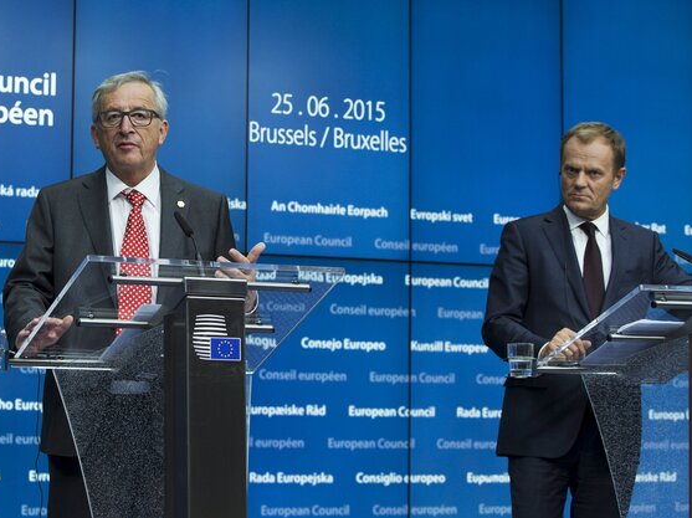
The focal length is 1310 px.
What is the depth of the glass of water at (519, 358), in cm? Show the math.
Edge pixels: (521, 342), (521, 378)
Actual size ≈ 9.4 cm
Size in the image = 378 − 342 = 36 px
Depth = focal length × actual size ÷ size in the image = 1310 × 9.4 ÷ 36 = 342.1 cm
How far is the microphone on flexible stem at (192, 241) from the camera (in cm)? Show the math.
Edge pixels: (178, 211), (202, 275)
Actual size ≈ 15.5 cm
Size in the image = √((202 − 178)² + (275 − 211)²) = 68 px
Depth = focal length × actual size ÷ size in the image = 1310 × 15.5 ÷ 68 = 298.6 cm
